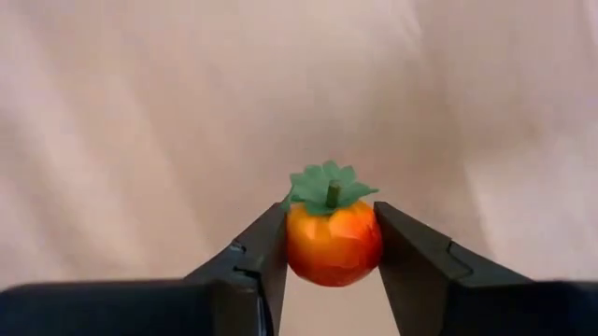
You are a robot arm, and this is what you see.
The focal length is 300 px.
[request] Checking: how far is pixel x=249, y=94 from my camera right now, in metres?
[reply] From where the picture was taken, pixel x=249, y=94 is about 0.147 m away.
[request] What is the true 3D distance from pixel x=249, y=94 to pixel x=417, y=82, in metres?
[reply] distance from pixel x=249, y=94 to pixel x=417, y=82 is roughly 0.076 m
[request] Which one is less deep in the scene, pixel x=64, y=259 or pixel x=406, y=33?
[reply] In the depth comparison of pixel x=64, y=259 and pixel x=406, y=33, the closer one is pixel x=406, y=33.
